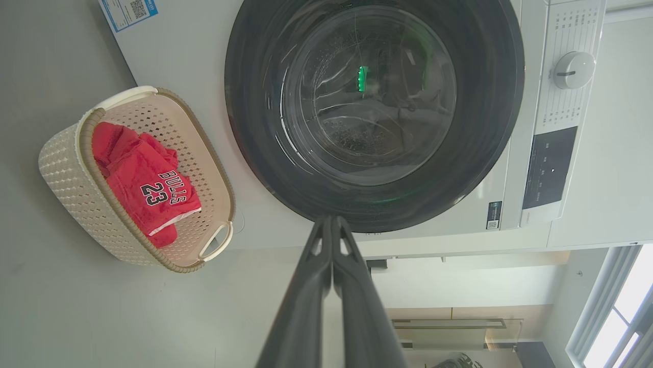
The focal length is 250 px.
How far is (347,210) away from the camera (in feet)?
1.46

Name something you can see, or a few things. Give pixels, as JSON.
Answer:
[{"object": "basket", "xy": [72, 178]}, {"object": "washing machine door", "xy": [374, 110]}]

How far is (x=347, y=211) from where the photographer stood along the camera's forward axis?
444 mm
